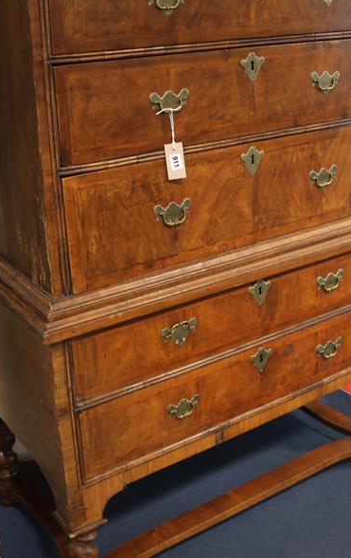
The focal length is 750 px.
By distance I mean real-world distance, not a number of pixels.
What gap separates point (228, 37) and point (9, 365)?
1.01m

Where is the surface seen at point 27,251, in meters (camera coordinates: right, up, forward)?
(-0.35, 0.07, 1.77)

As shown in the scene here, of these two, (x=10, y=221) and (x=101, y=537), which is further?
(x=101, y=537)

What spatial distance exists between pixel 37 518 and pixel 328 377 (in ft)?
3.18

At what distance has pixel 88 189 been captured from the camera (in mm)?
1653

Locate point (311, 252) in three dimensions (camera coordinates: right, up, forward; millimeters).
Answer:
(375, 73, 2056)

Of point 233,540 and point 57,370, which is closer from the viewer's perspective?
point 57,370

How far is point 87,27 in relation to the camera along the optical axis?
1543 millimetres

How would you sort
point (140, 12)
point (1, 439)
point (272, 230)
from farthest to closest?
point (1, 439) → point (272, 230) → point (140, 12)

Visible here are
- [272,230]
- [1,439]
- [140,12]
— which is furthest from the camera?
[1,439]

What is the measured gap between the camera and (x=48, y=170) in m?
1.59

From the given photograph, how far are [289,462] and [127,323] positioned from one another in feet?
3.07

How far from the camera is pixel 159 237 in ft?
5.90

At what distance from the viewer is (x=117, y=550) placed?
7.00 ft

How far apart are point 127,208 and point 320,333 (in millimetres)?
795

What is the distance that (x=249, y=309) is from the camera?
2015 millimetres

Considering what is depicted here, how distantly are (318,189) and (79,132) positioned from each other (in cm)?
76

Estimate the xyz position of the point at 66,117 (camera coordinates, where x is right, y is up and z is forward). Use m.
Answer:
(-0.23, 0.34, 1.57)

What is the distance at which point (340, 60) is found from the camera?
1.97 metres

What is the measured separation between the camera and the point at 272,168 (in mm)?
1942

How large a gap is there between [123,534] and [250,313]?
818 millimetres

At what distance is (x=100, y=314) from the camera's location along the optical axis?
1.72 metres

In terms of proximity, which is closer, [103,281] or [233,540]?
[103,281]
